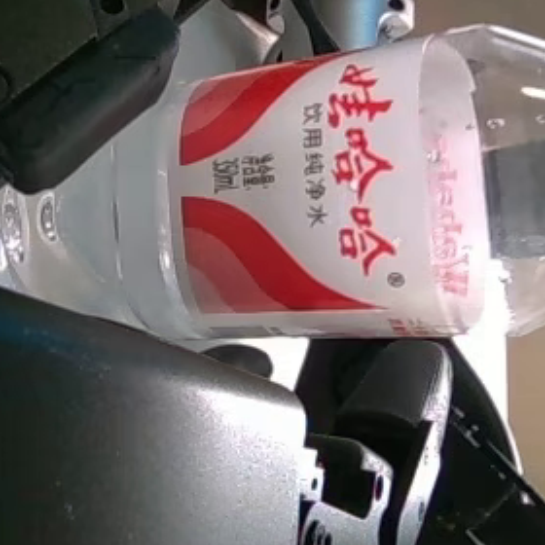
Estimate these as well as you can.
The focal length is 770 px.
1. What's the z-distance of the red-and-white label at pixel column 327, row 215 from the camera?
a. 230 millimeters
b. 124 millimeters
b. 124 millimeters
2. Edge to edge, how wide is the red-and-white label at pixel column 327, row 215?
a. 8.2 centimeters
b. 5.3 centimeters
b. 5.3 centimeters
